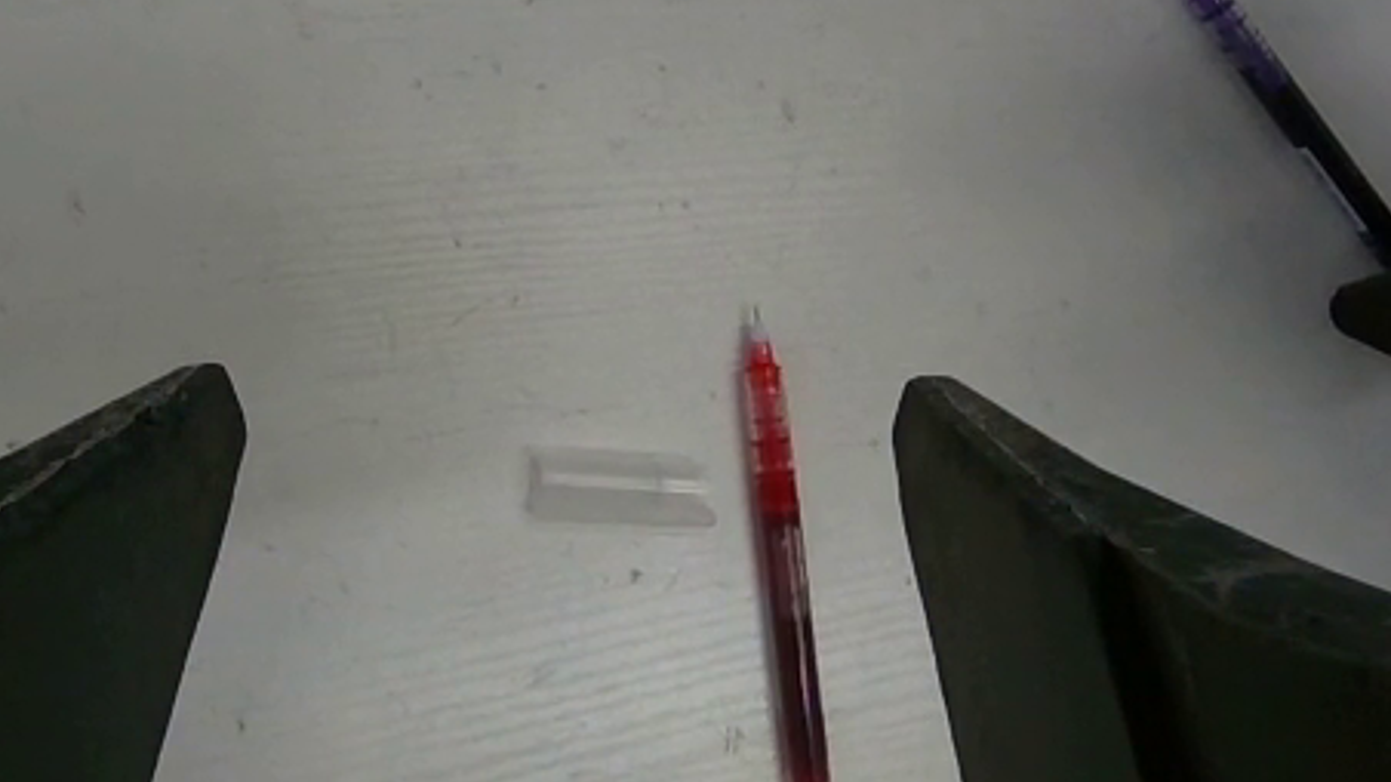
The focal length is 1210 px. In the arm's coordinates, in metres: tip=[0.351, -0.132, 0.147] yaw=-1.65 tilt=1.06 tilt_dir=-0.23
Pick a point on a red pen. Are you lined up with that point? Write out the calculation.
Red pen: pixel (786, 577)
Spot straight below the gripper: (438, 425)
Gap right in the picture ≈ 0.081 m
Gap up in the picture ≈ -0.035 m
Picture right, in the arm's axes = (cos(yaw), sin(yaw)) = (cos(-1.65), sin(-1.65)) = (-0.079, -0.997)
Picture up, in the arm's axes = (-sin(yaw), cos(yaw)) = (0.997, -0.079)
Move = gap right * picture right + gap up * picture up = 0.081 * (-0.079, -0.997) + (-0.035) * (0.997, -0.079) = (-0.041, -0.078) m
Goal = tip + move = (0.351, -0.132) + (-0.041, -0.078) = (0.310, -0.210) m
Length of the move = sqrt((-0.041)^2 + (-0.078)^2) = 0.088 m
Lined up (within 0.02 m)? 0.088 >= 0.02, so no
